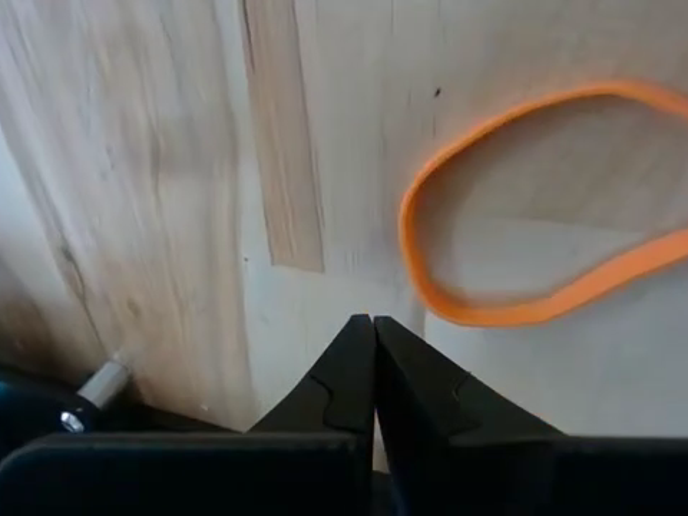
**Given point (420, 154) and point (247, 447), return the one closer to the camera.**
Point (247, 447)

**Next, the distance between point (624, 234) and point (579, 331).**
2.6 cm

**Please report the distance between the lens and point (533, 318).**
10.9 cm

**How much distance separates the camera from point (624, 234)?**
9.5 cm

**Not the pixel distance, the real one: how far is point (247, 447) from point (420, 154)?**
7.9 cm

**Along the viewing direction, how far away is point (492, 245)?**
10.6 cm

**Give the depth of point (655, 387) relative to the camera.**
11.1 cm

